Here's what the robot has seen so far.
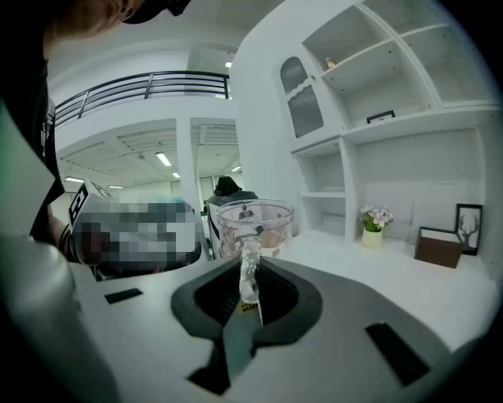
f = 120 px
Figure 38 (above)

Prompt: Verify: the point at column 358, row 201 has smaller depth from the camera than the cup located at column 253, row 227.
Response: No

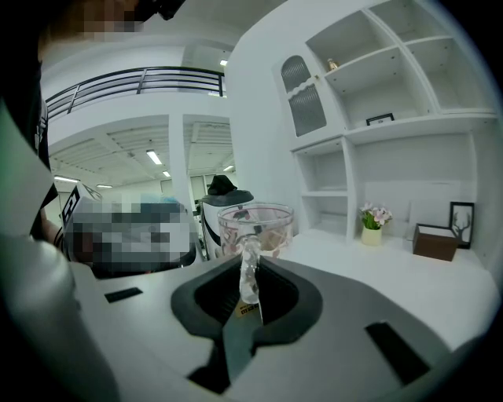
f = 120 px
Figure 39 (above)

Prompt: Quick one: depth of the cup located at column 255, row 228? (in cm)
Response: Roughly 11.4 cm

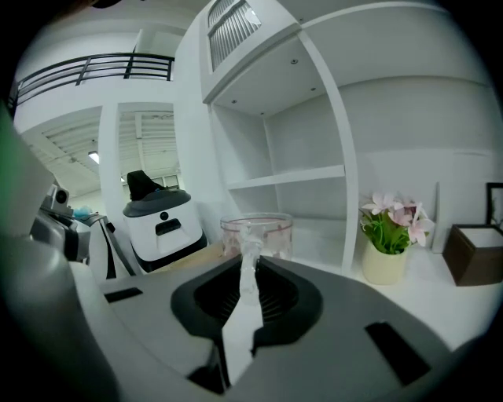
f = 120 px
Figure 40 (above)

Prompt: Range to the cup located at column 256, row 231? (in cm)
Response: Roughly 11.5 cm

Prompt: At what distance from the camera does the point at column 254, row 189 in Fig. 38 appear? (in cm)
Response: Roughly 166.3 cm

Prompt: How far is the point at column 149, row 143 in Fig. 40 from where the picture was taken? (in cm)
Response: Roughly 223.9 cm

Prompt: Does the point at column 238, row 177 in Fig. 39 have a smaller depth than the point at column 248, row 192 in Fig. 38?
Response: No

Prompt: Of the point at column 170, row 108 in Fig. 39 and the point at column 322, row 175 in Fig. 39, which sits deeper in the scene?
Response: The point at column 170, row 108 in Fig. 39

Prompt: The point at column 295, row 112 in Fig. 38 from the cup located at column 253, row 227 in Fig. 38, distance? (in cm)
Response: Roughly 70.8 cm

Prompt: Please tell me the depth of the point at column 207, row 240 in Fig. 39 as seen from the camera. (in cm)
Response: Roughly 114.6 cm

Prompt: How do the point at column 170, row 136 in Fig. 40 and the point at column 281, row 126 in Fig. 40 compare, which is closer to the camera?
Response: The point at column 281, row 126 in Fig. 40

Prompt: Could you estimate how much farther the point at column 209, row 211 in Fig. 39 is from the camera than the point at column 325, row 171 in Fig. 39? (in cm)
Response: Roughly 36.4 cm

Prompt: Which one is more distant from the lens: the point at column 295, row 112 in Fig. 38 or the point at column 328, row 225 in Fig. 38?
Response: The point at column 328, row 225 in Fig. 38

